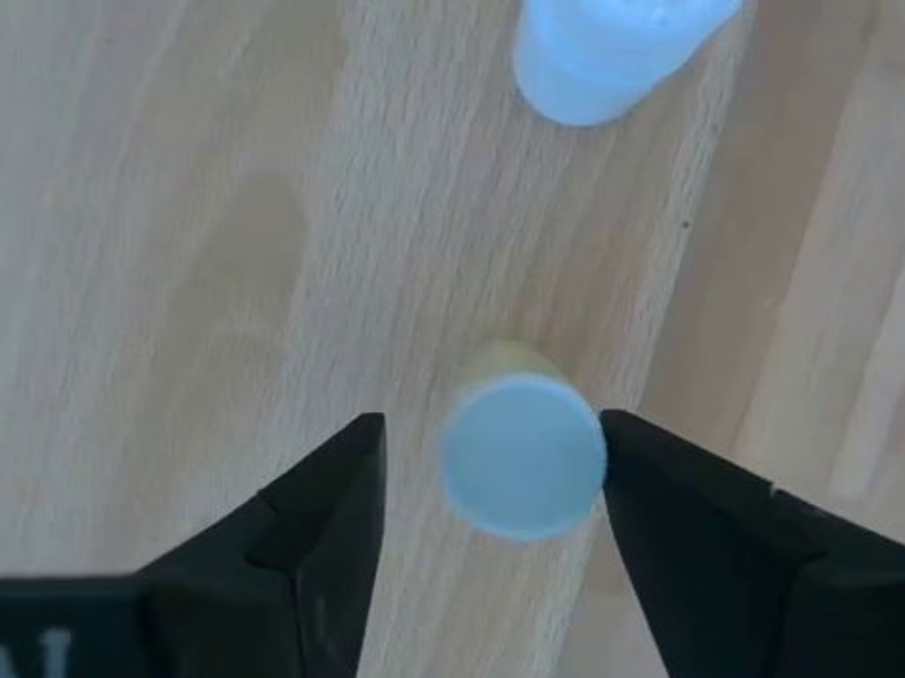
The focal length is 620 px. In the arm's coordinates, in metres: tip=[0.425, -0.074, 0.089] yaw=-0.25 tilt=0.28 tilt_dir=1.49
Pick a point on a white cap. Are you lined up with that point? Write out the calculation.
White cap: pixel (524, 455)
Where the gripper would land: (497, 443)
Error right in the image: about 0.004 m
Error up in the image: about 0.001 m
Image right, in the arm's axes = (cos(yaw), sin(yaw)) = (cos(-0.25), sin(-0.25)) = (0.969, -0.247)
Image up, in the arm's axes = (-sin(yaw), cos(yaw)) = (0.247, 0.969)
Move = error right * image right + error up * image up = 0.004 * (0.969, -0.247) + 0.001 * (0.247, 0.969) = (0.004, 0.000) m
New position = tip + move = (0.425, -0.074) + (0.004, 0.000) = (0.429, -0.074) m
Length of the move = sqrt(0.004^2 + 0.000^2) = 0.004 m
Lined up (within 0.02 m)? 0.004 < 0.02, so yes
